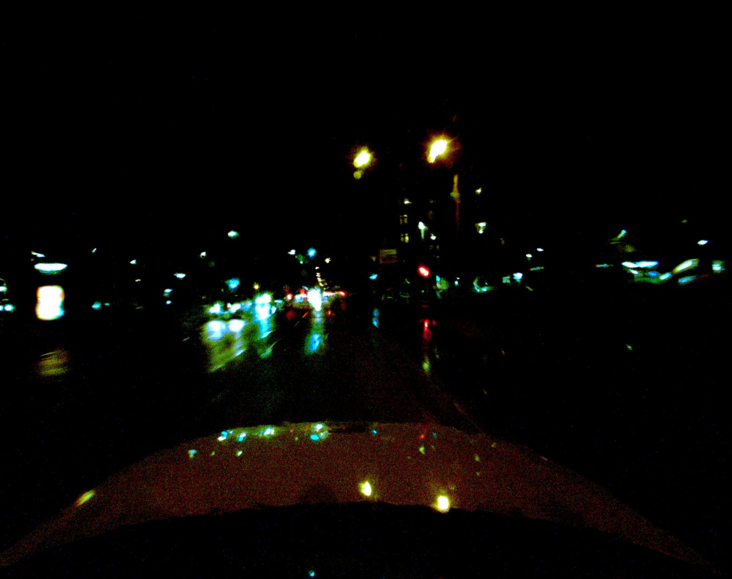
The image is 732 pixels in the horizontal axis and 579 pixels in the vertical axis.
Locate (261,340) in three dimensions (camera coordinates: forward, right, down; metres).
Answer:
(10.39, -3.13, 1.50)

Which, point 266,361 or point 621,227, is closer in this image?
point 266,361

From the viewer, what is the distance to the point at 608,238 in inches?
2214

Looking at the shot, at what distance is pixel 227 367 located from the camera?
266 inches

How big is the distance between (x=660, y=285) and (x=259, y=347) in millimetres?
41552

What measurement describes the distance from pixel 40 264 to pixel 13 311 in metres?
21.6

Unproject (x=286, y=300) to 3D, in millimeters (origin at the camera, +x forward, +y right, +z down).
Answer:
(27114, -6209, 850)

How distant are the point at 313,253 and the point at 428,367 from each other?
3233 centimetres

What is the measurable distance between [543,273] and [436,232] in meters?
23.4

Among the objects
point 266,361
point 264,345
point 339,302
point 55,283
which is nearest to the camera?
point 266,361

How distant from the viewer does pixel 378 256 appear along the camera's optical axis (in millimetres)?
29625

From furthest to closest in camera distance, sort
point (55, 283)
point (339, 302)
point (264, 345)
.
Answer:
1. point (339, 302)
2. point (55, 283)
3. point (264, 345)

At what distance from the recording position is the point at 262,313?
87.6 feet

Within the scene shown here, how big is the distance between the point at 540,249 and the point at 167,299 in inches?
2285

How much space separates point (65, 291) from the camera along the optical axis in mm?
18116

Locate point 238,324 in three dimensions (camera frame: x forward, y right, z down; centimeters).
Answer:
(2261, -832, 228)

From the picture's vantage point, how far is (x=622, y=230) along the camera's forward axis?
59623 millimetres

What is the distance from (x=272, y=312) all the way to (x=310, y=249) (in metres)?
12.4

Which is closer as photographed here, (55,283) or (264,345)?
(264,345)

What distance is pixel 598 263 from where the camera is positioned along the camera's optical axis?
60.6 meters

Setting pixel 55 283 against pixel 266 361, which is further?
pixel 55 283

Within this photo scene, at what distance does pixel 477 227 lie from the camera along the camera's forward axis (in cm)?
6292

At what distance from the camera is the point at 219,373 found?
6311 mm
